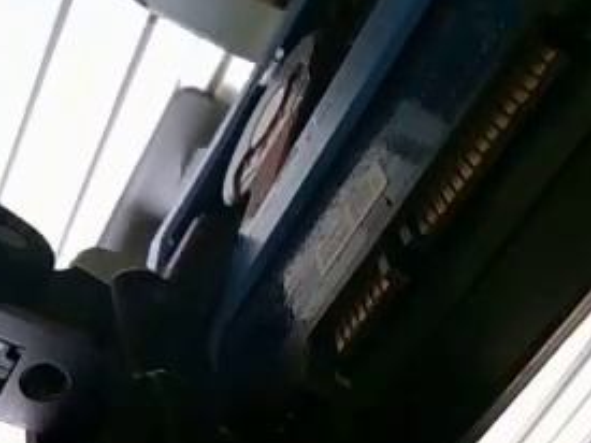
Say which is more distant from the camera: the spot at pixel (x=130, y=431) or the spot at pixel (x=91, y=89).
The spot at pixel (x=91, y=89)
What's the camera depth reading for the spot at pixel (x=52, y=394)?
10.1 centimeters
Which is the far one, the spot at pixel (x=127, y=93) or the spot at pixel (x=323, y=244)?
The spot at pixel (x=127, y=93)
From the camera, how far is the spot at pixel (x=441, y=381)?
9.2 centimeters
Is the spot at pixel (x=555, y=76) less than 4 centimeters out from the lens?
No
Straight-line distance, the spot at pixel (x=52, y=394) to the spot at pixel (x=555, y=76)?
6.7 centimeters
